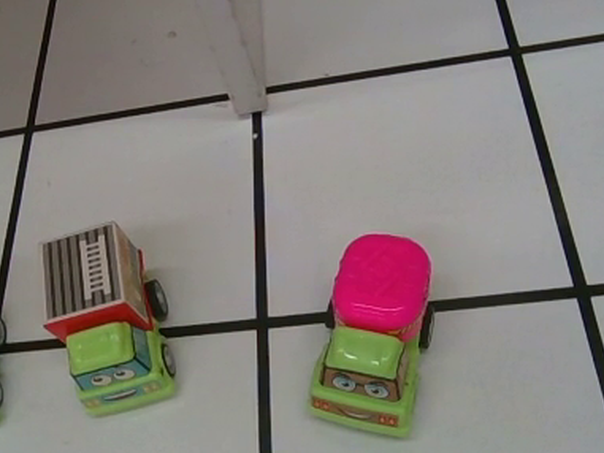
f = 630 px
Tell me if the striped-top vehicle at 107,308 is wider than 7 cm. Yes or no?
No.
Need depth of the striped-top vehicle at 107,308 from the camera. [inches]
Approx. 7.1 in.
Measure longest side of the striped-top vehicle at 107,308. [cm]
Approx. 5.7 cm.
